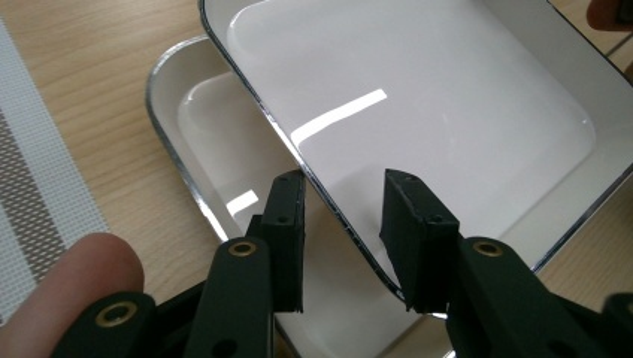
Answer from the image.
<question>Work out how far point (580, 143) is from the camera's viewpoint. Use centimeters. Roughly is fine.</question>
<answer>17 centimeters</answer>
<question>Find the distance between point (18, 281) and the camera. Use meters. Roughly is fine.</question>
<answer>0.11 meters</answer>
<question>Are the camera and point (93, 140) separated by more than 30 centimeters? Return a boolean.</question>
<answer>false</answer>
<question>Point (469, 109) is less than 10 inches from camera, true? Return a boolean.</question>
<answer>true</answer>
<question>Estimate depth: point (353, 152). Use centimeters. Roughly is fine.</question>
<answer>14 centimeters</answer>
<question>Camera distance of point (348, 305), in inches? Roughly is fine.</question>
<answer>5 inches</answer>
